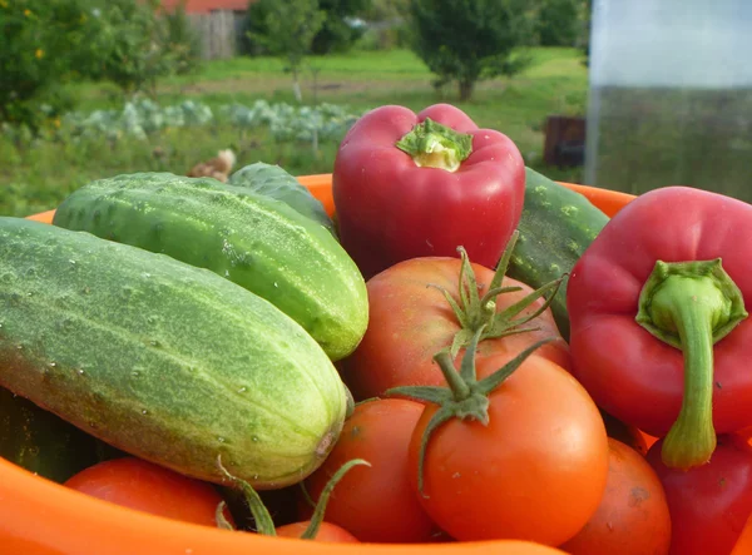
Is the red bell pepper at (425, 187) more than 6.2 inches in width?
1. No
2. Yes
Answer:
1. No
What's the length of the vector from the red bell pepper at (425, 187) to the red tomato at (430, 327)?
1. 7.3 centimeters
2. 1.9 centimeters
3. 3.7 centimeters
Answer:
1. 7.3 centimeters
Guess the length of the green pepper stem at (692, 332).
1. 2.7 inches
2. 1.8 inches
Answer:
1. 2.7 inches
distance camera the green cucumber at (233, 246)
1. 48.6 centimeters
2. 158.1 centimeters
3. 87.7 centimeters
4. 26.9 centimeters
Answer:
1. 48.6 centimeters
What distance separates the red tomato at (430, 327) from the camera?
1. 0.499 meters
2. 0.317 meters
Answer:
1. 0.499 meters
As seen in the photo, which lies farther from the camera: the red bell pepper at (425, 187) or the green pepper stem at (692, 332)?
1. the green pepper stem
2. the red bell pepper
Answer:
2. the red bell pepper
